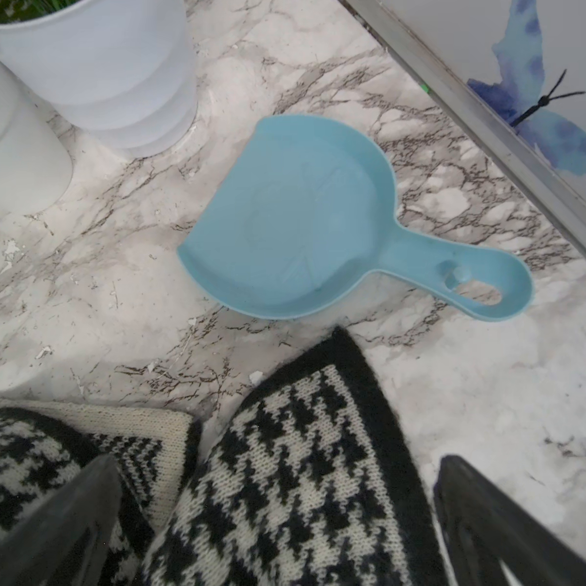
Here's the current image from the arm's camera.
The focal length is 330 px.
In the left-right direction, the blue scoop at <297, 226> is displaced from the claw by 19 mm to the right.
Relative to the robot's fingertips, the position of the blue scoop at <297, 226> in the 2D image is higher.
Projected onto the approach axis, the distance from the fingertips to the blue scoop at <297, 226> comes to 165 mm.
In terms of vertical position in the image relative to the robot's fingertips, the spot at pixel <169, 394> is further up.
